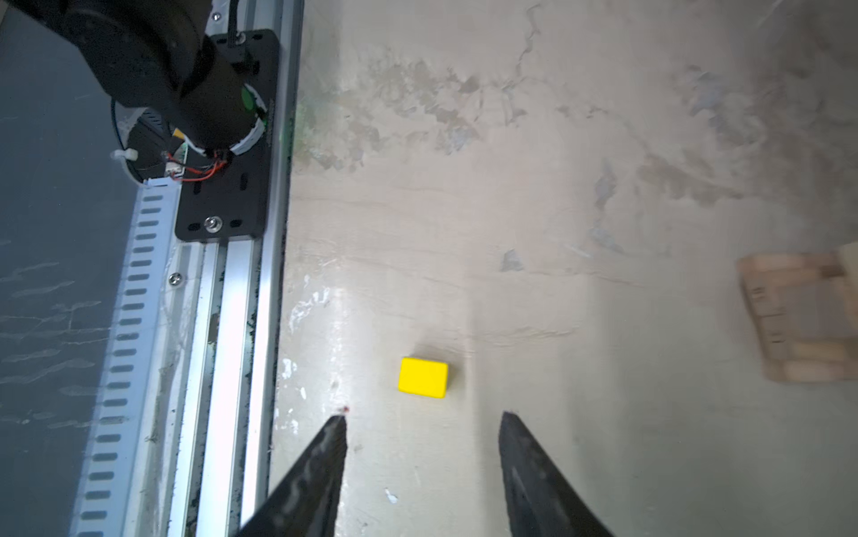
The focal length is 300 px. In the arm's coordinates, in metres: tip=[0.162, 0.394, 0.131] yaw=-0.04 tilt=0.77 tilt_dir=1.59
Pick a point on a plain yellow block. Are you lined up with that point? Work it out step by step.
Plain yellow block: pixel (423, 377)
Spot straight below the gripper: (430, 402)
Error right in the picture: about -0.005 m
Error up in the picture: about 0.014 m
Picture right, in the arm's axes = (cos(yaw), sin(yaw)) = (cos(-0.04), sin(-0.04)) = (0.999, -0.040)
Picture up, in the arm's axes = (-sin(yaw), cos(yaw)) = (0.040, 0.999)
Move = error right * picture right + error up * picture up = -0.005 * (0.999, -0.040) + 0.014 * (0.040, 0.999) = (-0.004, 0.014) m
New position = tip + move = (0.162, 0.394) + (-0.004, 0.014) = (0.158, 0.408) m
Length of the move = sqrt((-0.004)^2 + 0.014^2) = 0.015 m
Lined up (within 0.02 m)? 0.015 < 0.02, so yes
